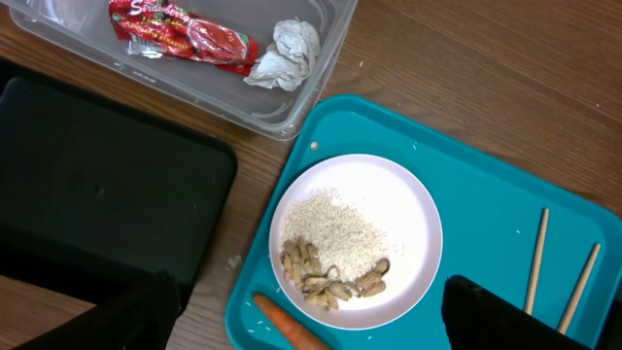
Q1. Find the offset of the red wrapper at pixel 165,30 from the fingertip point, expressed in the gripper frame. A rough figure will do.
A1. Left by 14 centimetres, then up by 7 centimetres, then forward by 26 centimetres

Q2. Still short of the round white plate at pixel 376,186 after the jaws advance 40 centimetres straight ahead? (yes/no)
A2. No

Q3. Is the teal serving tray at pixel 491,198 less than 17 centimetres from the gripper's fingertips? (yes/no)
A3. No

Q4. teleop check: sideways distance from claw to the round white plate at pixel 376,186? A rough figure will do.
A4. Right by 7 centimetres

